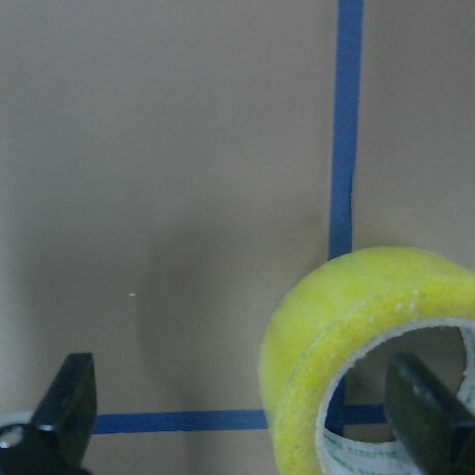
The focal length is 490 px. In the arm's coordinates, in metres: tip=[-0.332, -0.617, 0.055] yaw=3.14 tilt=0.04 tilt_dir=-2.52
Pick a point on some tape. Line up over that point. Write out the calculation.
Tape: pixel (373, 296)
Where the gripper would land: (229, 310)
Error right in the picture ≈ 0.047 m
Error up in the picture ≈ 0.019 m
Picture right, in the arm's axes = (cos(yaw), sin(yaw)) = (cos(3.14), sin(3.14)) = (-1.000, 0.002)
Picture up, in the arm's axes = (-sin(yaw), cos(yaw)) = (-0.002, -1.000)
Move = error right × picture right + error up × picture up = 0.047 × (-1.000, 0.002) + 0.019 × (-0.002, -1.000) = (-0.047, -0.019) m
Target = tip + move = (-0.332, -0.617) + (-0.047, -0.019) = (-0.379, -0.636) m
Distance to move = √((-0.047)² + (-0.019)²) = 0.051 m
Lined up before moving (within 0.02 m)? 0.051 ≥ 0.02, so no
